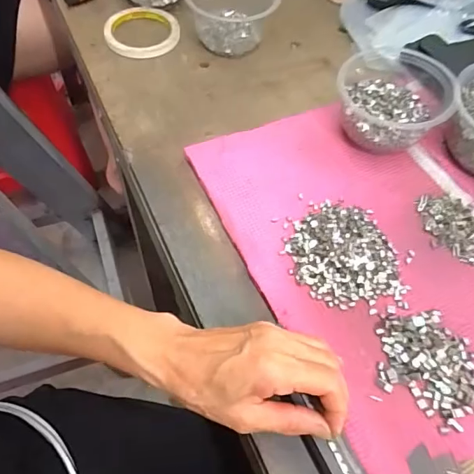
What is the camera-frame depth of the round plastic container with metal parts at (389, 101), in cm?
45.7
